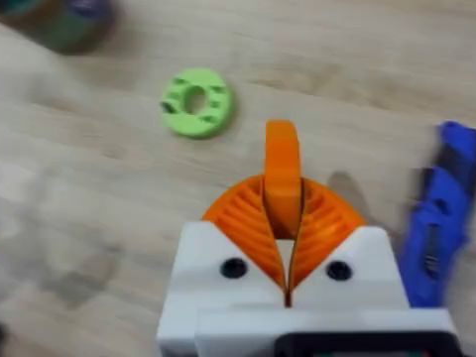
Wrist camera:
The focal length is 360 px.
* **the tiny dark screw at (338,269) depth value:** 13.9 centimetres.
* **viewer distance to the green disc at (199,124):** 44.0 centimetres.
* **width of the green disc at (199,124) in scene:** 8.9 centimetres.
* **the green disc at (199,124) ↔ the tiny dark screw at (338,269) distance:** 33.7 centimetres.
